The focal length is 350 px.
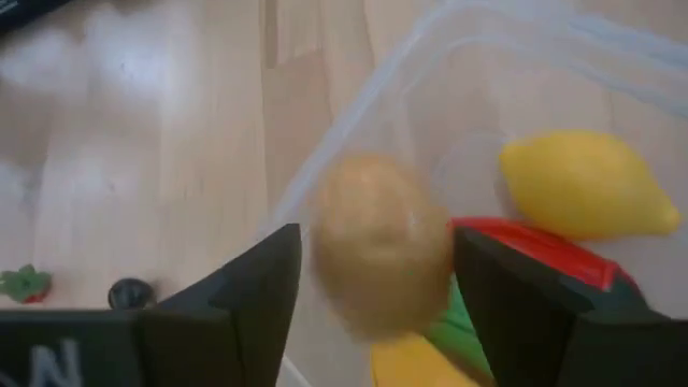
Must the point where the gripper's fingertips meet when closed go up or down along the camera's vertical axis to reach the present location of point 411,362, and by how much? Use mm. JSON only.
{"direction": "down", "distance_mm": 50}

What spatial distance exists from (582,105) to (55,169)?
398 mm

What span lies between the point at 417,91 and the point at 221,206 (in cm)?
14.5

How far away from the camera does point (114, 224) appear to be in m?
0.267

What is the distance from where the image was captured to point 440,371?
13.4 centimetres

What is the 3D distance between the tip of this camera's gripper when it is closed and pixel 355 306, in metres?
0.019

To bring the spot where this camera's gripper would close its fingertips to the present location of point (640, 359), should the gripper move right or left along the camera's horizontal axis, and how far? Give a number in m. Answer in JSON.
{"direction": "right", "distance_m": 0.028}

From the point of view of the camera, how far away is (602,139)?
0.422ft

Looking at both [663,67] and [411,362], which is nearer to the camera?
[411,362]

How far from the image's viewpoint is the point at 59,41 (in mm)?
348

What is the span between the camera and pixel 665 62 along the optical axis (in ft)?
0.522

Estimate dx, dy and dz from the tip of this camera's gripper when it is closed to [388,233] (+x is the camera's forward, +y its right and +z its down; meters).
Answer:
(-0.003, 0.003, -0.006)

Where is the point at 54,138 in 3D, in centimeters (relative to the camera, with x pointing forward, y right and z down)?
(31.7, -26.6, -4.9)

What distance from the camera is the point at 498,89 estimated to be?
184 millimetres

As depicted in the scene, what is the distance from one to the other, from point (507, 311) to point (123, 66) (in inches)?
13.83

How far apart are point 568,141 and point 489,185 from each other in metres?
0.050

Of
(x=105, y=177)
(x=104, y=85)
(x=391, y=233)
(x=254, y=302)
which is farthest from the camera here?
(x=104, y=85)

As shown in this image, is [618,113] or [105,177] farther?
[105,177]

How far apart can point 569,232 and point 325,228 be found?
0.309 ft

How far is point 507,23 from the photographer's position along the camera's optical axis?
18.9 centimetres

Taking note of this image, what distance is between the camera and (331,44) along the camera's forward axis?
0.751ft

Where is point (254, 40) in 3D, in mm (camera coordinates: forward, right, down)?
(254, -65, -111)

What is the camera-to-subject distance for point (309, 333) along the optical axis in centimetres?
19.3

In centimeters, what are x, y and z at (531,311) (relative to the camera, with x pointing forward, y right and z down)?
(6.7, 3.7, 2.3)

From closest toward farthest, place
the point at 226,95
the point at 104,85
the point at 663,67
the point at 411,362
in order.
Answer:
the point at 411,362, the point at 663,67, the point at 226,95, the point at 104,85

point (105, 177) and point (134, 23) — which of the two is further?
point (134, 23)

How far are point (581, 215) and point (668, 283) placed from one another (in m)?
0.058
